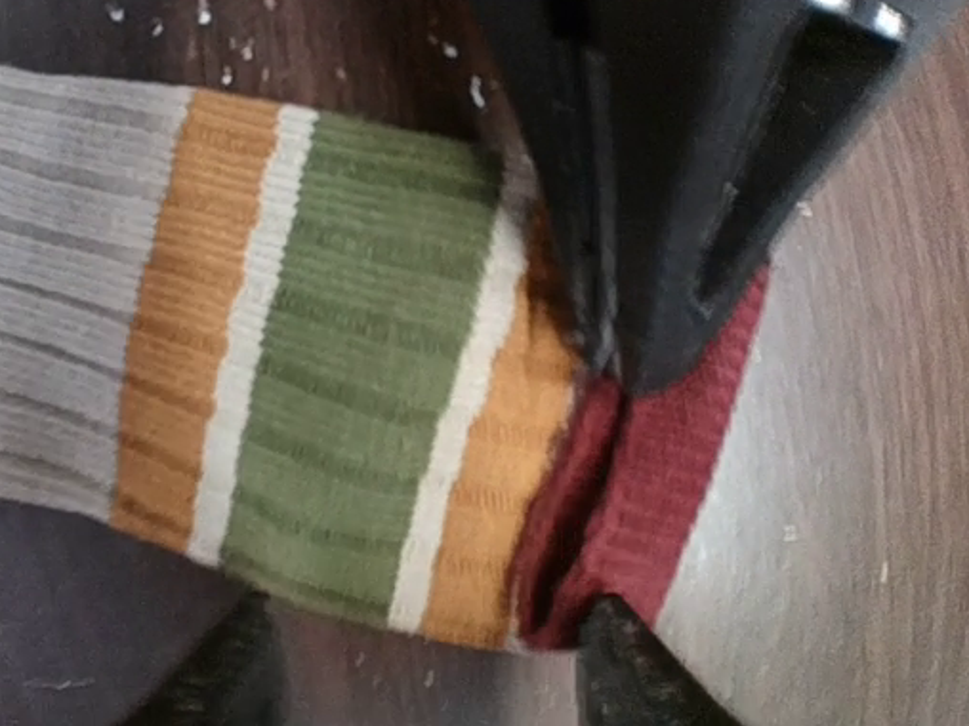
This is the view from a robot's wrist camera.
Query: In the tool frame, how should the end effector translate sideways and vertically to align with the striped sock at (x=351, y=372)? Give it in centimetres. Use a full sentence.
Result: Aligning the claw with the striped sock at (x=351, y=372) in the end effector's frame takes 1.3 centimetres to the left and 3.3 centimetres up.
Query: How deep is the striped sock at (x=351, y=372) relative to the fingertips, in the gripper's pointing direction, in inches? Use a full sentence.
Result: Projected onto the approach axis, the distance from the fingertips to the striped sock at (x=351, y=372) comes to 1.0 inches.
